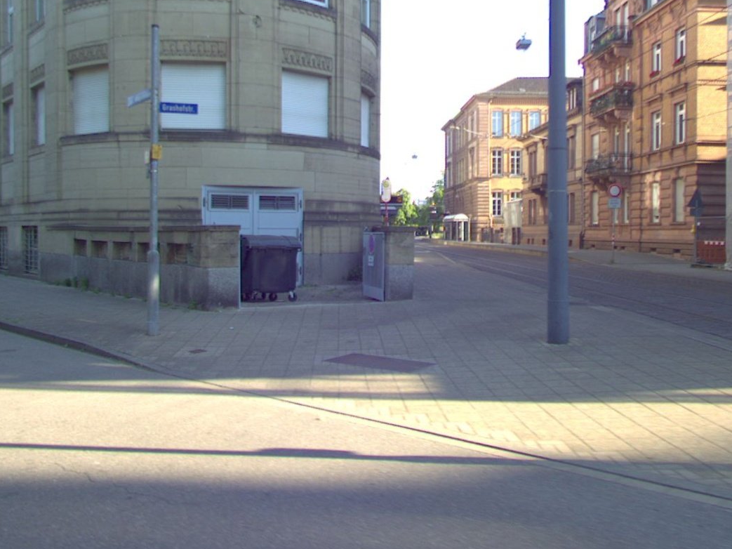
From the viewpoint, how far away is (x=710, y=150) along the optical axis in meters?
31.1

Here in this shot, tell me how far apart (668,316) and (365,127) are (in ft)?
41.6

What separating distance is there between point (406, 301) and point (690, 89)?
78.9 ft

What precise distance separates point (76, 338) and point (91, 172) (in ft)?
30.6

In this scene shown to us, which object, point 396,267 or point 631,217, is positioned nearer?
point 396,267

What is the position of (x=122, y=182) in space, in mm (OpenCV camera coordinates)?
(-6273, -2298, 18051)

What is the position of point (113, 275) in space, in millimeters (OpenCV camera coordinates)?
(-5633, 13, 15777)

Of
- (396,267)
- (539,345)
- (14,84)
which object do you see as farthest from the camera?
(14,84)

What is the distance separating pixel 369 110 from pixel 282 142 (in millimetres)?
5060

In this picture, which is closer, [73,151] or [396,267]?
[396,267]

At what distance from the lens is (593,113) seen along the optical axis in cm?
4039

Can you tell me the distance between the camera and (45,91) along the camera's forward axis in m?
19.8

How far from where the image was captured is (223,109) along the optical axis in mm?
18267

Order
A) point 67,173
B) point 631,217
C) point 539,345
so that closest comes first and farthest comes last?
point 539,345 → point 67,173 → point 631,217

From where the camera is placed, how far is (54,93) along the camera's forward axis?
63.2 ft

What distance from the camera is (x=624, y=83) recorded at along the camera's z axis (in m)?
37.3

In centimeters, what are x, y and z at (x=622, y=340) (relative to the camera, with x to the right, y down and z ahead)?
(348, 87, 949)

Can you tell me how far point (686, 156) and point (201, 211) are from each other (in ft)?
78.9

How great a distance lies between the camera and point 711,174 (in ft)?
102

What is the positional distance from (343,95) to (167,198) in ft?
18.9

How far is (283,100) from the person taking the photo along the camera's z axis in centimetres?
1891

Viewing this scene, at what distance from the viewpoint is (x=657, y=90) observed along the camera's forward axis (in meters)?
34.8
